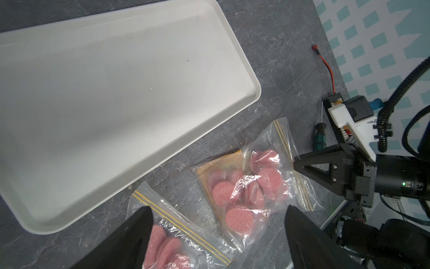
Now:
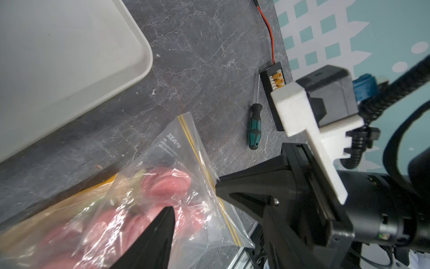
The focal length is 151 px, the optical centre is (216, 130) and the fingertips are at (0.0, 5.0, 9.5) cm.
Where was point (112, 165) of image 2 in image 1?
[235, 147]
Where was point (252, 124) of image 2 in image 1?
[318, 138]
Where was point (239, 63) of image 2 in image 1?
[305, 93]
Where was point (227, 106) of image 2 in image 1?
[298, 122]
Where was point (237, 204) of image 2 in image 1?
[309, 175]
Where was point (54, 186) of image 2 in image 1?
[215, 151]
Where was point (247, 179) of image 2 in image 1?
[315, 156]
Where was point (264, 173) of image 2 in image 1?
[327, 153]
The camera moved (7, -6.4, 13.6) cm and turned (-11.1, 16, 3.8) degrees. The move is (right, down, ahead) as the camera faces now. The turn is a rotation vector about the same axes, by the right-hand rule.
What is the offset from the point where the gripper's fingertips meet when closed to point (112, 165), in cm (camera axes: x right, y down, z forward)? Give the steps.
Same point in image 1: (235, 147)
Lens distortion: small
With the camera's turn undone = (235, 147) rotated by (11.1, -16, -3.8) degrees = (193, 118)
Parallax in x = 193 - 112 = 81 px
Pixels from centre = 193 - 216 = -23 px
Depth = (focal length × move right - pixels from centre × move ahead) / parallax = (151 × 7 - (-23) × 13.6) / 81 = (1057 - (-312.8)) / 81 = 1369.8 / 81 = 16.9 cm
Right of the camera ≈ -11.8 cm
Down from the camera ≈ 3.7 cm
Offset = (right, down, depth) - fingertips = (-11.8, 3.7, 16.9) - (0.0, 5.0, 9.5) = (-11.8, -1.3, 7.4) cm
Between the fingers? no
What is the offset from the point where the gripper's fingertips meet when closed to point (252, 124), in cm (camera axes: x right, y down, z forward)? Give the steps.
Same point in image 1: (318, 138)
Lens distortion: small, but non-square pixels can throw off triangulation
Depth by eye ≈ 29.6 cm
Right of the camera ≈ 6.9 cm
Down from the camera ≈ -1.1 cm
Offset = (right, down, depth) - fingertips = (6.9, -1.1, 29.6) - (0.0, 5.0, 9.5) = (6.9, -6.1, 20.1) cm
Between the fingers? no
